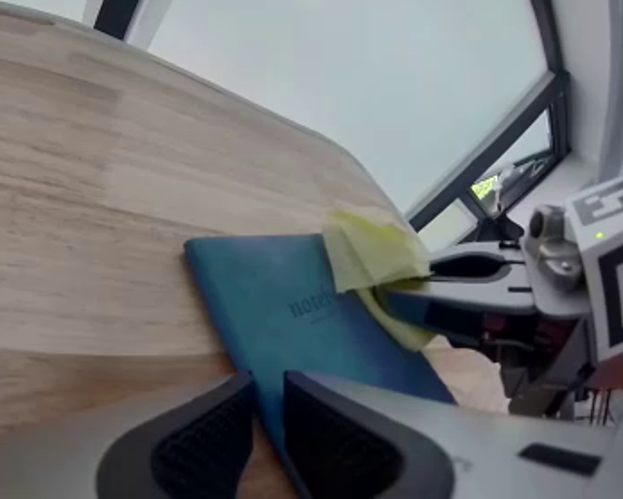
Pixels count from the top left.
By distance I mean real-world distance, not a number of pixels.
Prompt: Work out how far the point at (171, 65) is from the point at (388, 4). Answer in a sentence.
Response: The distance is about 75.4 cm.

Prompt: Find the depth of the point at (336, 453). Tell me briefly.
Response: Around 7.1 cm.

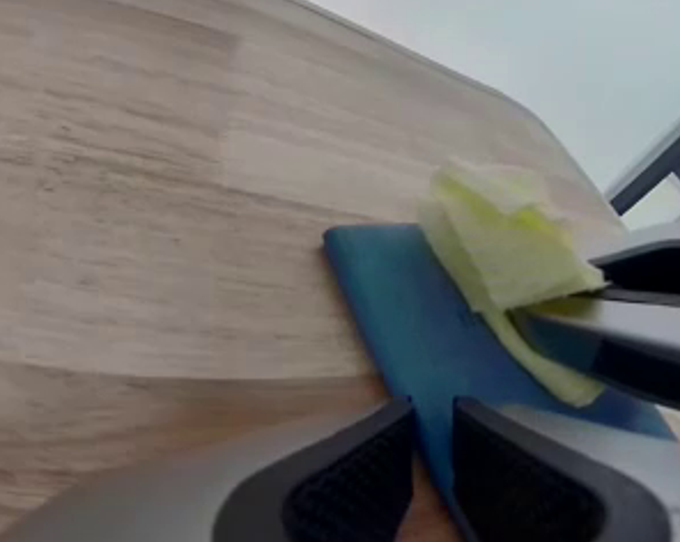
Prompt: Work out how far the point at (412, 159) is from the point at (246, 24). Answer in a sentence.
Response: The distance is about 17.5 cm.

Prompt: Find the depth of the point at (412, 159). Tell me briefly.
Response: Around 21.6 cm.

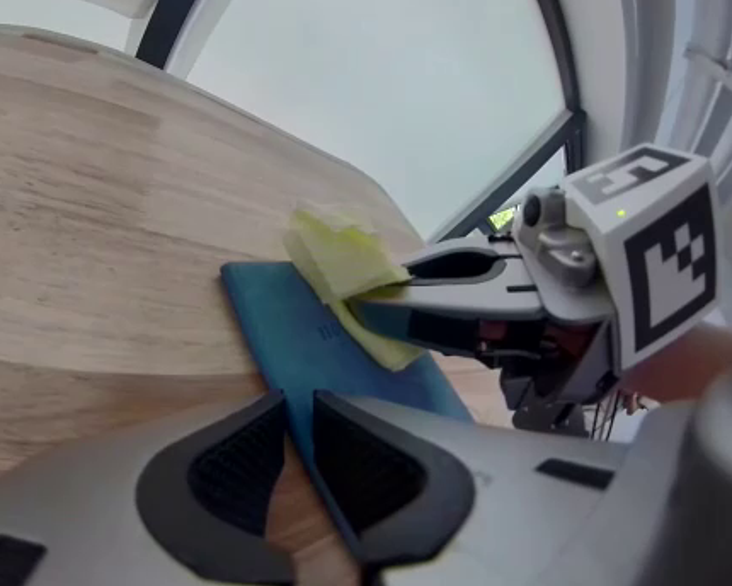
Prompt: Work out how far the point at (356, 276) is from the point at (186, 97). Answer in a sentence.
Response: The distance is about 31.8 cm.

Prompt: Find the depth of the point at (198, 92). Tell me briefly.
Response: Around 24.1 cm.

